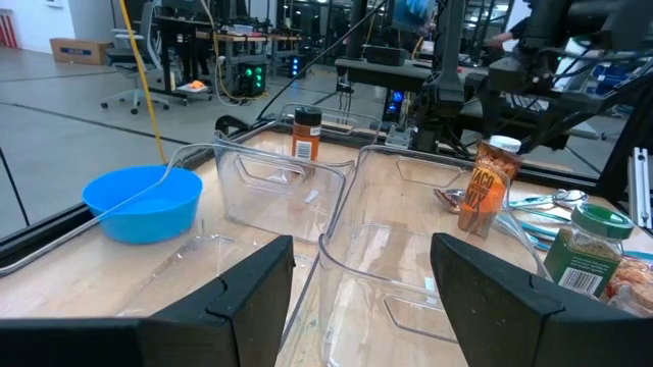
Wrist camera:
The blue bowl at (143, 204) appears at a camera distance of 39.6 centimeters.
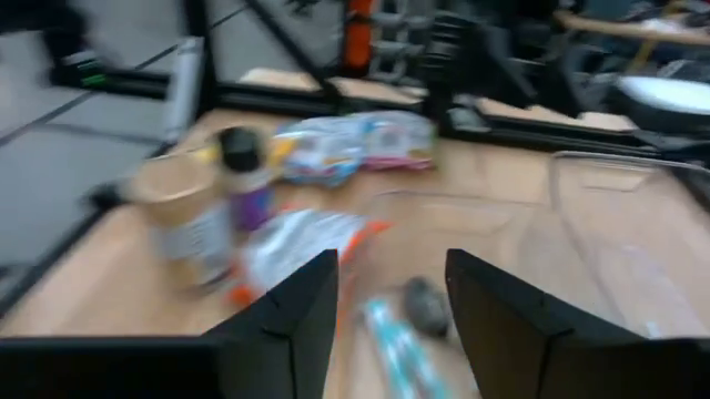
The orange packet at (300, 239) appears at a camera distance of 31.5 centimeters.
